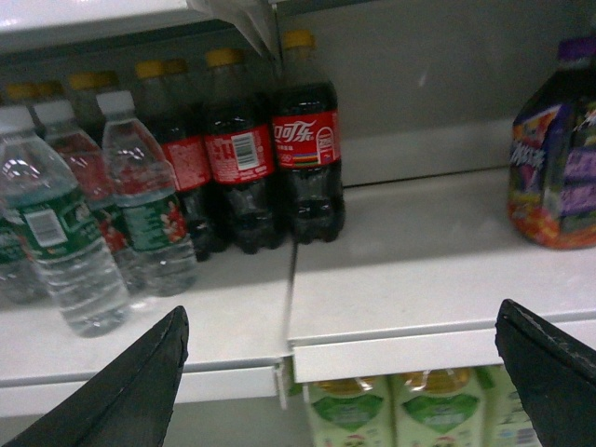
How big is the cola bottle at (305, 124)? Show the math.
Physical size ≈ 24.8 cm
Edge pixels: (299, 30), (314, 239)
Apparent size = √((314 − 299)² + (239 − 30)²) = 210 px
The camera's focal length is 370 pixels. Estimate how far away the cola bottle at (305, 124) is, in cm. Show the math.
Depth = focal length × physical size / apparent size = 370 × 24.8 / 210 = 43.7 cm
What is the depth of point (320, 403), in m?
0.41
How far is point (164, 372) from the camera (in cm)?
8.5
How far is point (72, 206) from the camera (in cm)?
33.0
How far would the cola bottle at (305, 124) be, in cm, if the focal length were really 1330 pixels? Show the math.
Depth = focal length × physical size / apparent size = 1330 × 24.8 / 210 = 157.1 cm
